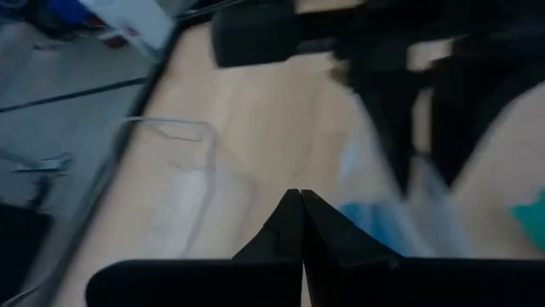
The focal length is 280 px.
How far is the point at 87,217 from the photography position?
0.429 meters

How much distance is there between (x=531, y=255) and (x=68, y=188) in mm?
2519

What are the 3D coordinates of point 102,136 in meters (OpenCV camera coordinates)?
(-1.367, -0.151, 2.176)

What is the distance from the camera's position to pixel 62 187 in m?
2.065

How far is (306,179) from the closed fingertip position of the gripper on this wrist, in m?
0.203

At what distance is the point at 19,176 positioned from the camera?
2.386 metres

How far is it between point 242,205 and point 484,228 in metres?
0.236

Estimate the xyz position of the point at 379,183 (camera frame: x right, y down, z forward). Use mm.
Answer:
(105, 28, 274)

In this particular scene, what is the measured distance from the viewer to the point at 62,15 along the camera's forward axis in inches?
108.18

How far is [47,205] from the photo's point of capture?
80.13 inches

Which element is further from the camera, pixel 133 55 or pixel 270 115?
pixel 133 55

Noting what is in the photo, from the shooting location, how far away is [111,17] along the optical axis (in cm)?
202.8

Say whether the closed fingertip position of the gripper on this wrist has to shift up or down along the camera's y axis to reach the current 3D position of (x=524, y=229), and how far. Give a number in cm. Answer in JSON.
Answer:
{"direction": "down", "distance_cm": 3.8}

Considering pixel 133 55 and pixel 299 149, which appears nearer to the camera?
pixel 299 149

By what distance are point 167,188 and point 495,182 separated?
1.250 feet

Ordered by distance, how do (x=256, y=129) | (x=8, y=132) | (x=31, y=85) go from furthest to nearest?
(x=31, y=85) → (x=8, y=132) → (x=256, y=129)

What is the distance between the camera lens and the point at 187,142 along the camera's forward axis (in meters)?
0.426

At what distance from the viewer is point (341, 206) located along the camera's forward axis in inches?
10.93

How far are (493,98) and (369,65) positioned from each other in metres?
0.052

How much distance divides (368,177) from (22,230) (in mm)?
2278

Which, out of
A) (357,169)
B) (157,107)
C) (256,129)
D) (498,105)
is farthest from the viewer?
(157,107)

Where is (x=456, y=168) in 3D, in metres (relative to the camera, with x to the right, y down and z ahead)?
(0.087, 0.006, 0.130)

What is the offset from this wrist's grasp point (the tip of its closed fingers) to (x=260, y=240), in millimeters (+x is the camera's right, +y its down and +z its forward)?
(-14, 1, -43)

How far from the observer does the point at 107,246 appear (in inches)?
15.36

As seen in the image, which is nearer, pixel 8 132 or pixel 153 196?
pixel 153 196

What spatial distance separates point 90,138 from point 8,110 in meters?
2.169

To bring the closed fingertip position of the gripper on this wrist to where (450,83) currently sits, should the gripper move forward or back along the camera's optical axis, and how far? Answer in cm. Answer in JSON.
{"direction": "forward", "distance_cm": 2.2}
